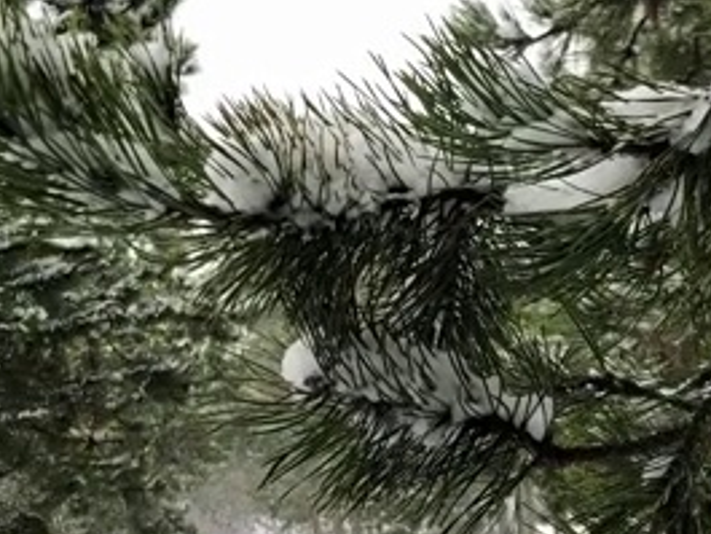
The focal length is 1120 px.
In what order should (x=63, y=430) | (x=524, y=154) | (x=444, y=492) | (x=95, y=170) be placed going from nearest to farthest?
(x=95, y=170) < (x=524, y=154) < (x=444, y=492) < (x=63, y=430)

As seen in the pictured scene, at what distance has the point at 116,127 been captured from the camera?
79cm

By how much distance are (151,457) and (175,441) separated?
0.80m

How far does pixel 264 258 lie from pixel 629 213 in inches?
12.7

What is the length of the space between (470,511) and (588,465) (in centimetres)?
23

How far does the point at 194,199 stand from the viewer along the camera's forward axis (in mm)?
840

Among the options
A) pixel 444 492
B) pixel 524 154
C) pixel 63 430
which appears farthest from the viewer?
pixel 63 430

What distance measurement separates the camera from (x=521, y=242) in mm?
1015

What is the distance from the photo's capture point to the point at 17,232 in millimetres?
4158

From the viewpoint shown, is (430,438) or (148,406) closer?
(430,438)

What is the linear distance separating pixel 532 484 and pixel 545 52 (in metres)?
2.40

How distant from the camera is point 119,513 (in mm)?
11812

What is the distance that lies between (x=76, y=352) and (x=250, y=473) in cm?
2394

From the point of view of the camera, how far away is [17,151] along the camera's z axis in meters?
0.75

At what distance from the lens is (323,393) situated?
107cm

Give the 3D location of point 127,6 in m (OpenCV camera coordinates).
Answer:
(-0.81, -0.93, 4.12)

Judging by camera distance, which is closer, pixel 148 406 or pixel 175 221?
pixel 175 221

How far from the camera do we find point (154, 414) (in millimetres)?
5789

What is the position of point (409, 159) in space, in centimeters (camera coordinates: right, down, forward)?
(4, -9, 92)

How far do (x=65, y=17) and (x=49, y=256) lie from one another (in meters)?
4.00

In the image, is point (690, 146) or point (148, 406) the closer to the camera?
point (690, 146)

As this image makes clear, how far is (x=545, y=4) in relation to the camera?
347 centimetres

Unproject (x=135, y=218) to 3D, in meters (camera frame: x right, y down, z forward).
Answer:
(-0.16, -0.03, 0.83)
